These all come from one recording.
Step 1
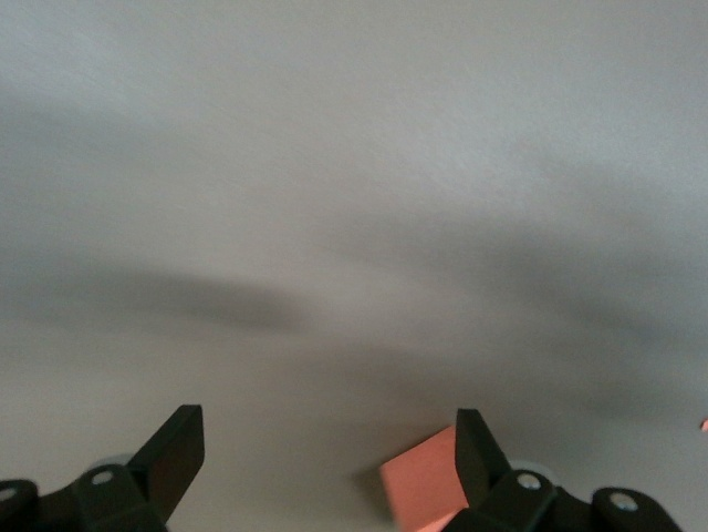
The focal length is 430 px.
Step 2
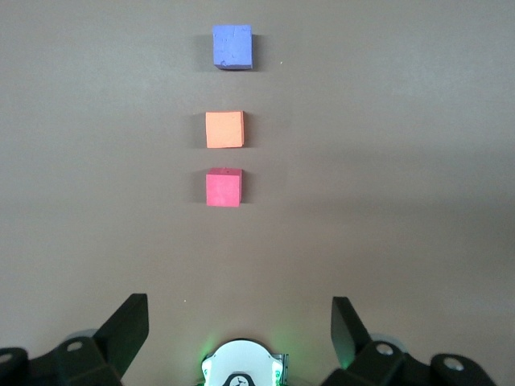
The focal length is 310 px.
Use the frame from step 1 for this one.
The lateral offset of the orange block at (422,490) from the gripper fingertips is 5.1 centimeters to the right.
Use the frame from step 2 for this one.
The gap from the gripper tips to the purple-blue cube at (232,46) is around 44.9 centimeters.
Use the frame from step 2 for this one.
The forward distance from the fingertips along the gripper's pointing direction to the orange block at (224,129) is 37.6 centimeters.
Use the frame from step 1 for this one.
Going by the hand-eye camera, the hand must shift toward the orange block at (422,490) down.
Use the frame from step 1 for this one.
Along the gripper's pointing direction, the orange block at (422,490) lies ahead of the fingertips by 9.2 centimeters.
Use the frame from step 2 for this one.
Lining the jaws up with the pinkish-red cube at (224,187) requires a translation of 5.3 centimeters to the left and 4.3 centimeters up.
